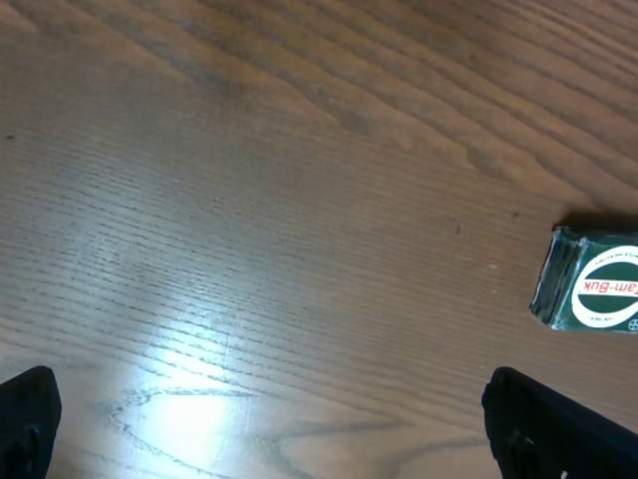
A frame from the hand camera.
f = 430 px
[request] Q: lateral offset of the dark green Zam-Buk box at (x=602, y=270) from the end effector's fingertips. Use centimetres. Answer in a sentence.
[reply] The lateral offset of the dark green Zam-Buk box at (x=602, y=270) from the gripper fingertips is 20.2 cm to the right.
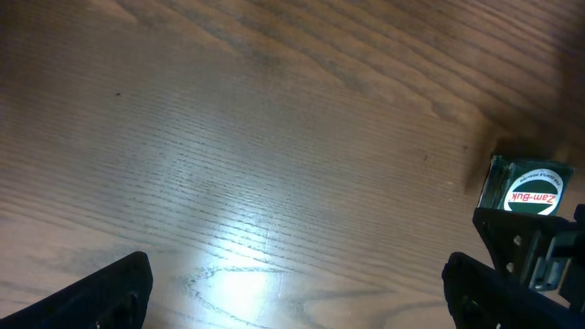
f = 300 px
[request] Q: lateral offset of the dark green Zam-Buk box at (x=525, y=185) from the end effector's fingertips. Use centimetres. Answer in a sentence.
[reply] The lateral offset of the dark green Zam-Buk box at (x=525, y=185) from the gripper fingertips is 20.2 cm to the right.
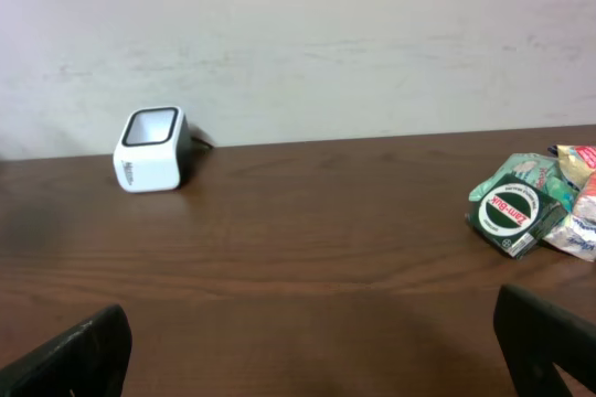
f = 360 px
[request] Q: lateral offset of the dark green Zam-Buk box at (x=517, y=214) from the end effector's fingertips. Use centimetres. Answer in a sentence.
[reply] The lateral offset of the dark green Zam-Buk box at (x=517, y=214) from the gripper fingertips is 19.9 cm to the right.
